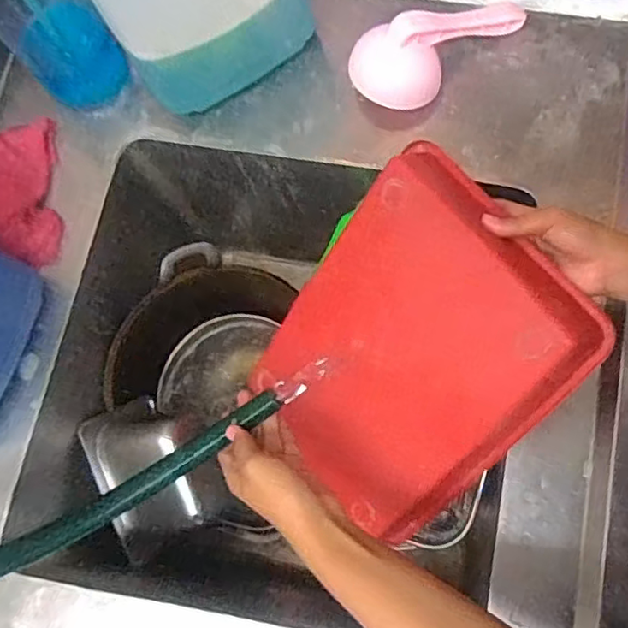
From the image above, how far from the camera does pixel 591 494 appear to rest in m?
0.489

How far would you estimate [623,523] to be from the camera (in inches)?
18.71

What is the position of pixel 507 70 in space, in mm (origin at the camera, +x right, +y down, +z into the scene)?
(214, -259, 630)

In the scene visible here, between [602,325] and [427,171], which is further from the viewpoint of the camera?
[427,171]

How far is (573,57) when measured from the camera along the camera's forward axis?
0.618 m

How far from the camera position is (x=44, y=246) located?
2.140 feet

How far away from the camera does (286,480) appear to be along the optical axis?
17.38 inches

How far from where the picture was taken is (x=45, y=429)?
26.22 inches

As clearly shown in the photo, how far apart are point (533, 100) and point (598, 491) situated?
1.333 feet

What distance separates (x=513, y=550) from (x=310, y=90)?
511 mm

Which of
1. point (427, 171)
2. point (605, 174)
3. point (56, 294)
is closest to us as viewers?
point (427, 171)

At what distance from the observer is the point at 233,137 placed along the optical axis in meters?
0.655

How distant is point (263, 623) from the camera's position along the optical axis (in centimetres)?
52.1

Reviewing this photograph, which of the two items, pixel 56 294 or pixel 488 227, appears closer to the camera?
pixel 488 227

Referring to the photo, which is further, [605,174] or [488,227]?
[605,174]

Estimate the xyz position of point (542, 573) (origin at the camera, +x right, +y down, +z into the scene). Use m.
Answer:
(0.203, 0.229, 0.479)

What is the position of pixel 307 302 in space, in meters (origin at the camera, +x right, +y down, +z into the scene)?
(0.001, -0.009, 0.608)

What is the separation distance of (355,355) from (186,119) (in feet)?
1.032

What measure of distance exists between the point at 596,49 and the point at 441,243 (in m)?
0.320

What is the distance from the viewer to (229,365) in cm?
77.2

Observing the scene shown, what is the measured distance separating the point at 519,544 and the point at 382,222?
312 millimetres

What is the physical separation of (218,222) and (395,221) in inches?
14.35

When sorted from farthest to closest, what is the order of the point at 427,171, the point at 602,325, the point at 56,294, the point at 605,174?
the point at 56,294
the point at 605,174
the point at 427,171
the point at 602,325
